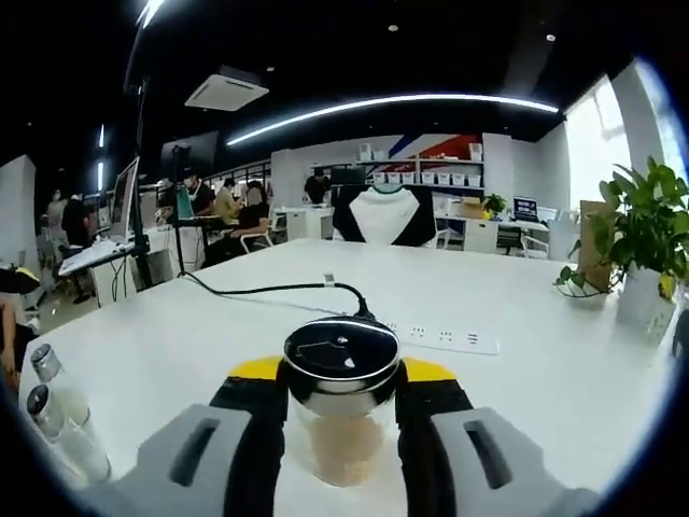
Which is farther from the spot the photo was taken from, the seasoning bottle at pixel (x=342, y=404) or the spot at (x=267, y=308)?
The spot at (x=267, y=308).
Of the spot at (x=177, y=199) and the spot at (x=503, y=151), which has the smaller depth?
The spot at (x=177, y=199).
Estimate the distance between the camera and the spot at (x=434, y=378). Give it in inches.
3.1 inches.
